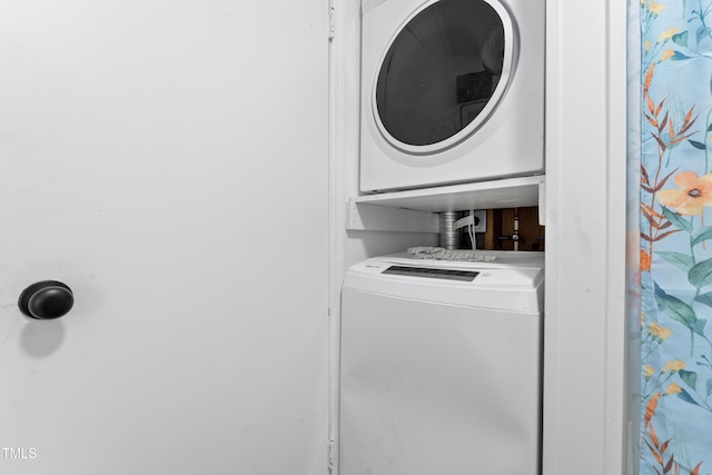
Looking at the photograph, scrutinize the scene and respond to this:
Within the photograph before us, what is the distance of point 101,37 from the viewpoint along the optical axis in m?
0.65

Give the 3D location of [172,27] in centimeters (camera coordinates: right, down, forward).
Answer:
(-43, -50, 74)

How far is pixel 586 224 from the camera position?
633 millimetres

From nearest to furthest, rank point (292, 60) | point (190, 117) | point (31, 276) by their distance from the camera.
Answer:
point (31, 276) < point (190, 117) < point (292, 60)

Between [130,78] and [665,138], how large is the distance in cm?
107

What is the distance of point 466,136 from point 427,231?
0.68 metres

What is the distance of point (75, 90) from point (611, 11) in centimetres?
106

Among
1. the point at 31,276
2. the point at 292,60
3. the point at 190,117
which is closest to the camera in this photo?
the point at 31,276

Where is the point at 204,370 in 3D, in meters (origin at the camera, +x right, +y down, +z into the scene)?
(-0.39, 0.34, 0.80)

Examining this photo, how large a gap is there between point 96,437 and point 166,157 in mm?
612

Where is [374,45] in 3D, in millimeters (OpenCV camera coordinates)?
(65, -683, 1118)

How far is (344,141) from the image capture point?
1.13 meters

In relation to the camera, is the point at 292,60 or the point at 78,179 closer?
the point at 78,179

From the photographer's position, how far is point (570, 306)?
25.7 inches

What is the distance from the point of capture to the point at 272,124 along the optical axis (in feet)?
3.07

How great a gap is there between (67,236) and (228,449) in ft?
2.15

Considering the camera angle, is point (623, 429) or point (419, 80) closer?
point (623, 429)

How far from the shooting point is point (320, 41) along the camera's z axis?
1.07 metres

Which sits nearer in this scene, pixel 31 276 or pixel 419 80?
pixel 31 276

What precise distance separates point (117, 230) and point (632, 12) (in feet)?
3.68

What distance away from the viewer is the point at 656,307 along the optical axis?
23.0 inches

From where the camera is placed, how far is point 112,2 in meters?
0.66

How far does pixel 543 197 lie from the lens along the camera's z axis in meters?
0.71
